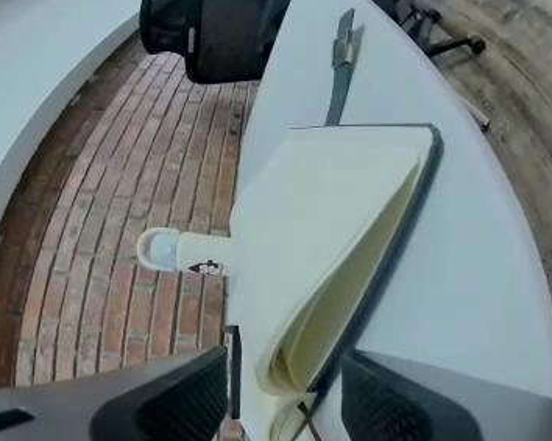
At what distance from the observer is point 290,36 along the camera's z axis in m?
0.368

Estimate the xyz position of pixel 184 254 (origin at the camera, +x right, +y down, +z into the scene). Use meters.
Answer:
(-0.181, 0.067, 0.447)

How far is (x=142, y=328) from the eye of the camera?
48.9 cm

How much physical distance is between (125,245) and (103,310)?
17.7 centimetres

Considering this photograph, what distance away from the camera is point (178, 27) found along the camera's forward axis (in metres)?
0.572

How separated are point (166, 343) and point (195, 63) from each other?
0.861m

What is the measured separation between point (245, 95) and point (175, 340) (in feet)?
3.232

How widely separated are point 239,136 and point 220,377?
87.9 centimetres

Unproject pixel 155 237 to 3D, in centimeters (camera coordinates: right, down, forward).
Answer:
(-25.1, 3.3, 45.8)

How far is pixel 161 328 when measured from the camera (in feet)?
1.653

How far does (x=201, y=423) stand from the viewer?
0.067m

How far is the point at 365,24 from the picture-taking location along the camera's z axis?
0.144m

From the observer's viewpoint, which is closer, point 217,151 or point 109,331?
point 109,331

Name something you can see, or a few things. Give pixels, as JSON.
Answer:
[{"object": "notebook", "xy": [328, 237]}]

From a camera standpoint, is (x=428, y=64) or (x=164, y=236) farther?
(x=164, y=236)

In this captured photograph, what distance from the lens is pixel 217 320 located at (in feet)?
1.818

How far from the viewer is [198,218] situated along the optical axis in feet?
2.185
